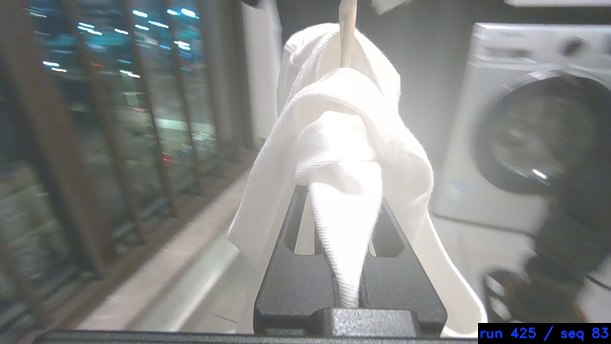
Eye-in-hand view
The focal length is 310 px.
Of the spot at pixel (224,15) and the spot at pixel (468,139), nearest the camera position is the spot at pixel (224,15).
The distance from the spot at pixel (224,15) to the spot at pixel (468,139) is 103.0 centimetres.
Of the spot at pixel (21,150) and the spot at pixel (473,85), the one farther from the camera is the spot at pixel (473,85).
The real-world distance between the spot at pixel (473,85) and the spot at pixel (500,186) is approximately 44.7 centimetres.
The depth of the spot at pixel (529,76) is 113.0 centimetres.
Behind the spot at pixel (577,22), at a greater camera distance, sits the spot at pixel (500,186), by 24.4 centimetres.
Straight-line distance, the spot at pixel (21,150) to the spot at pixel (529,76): 148.8 centimetres.
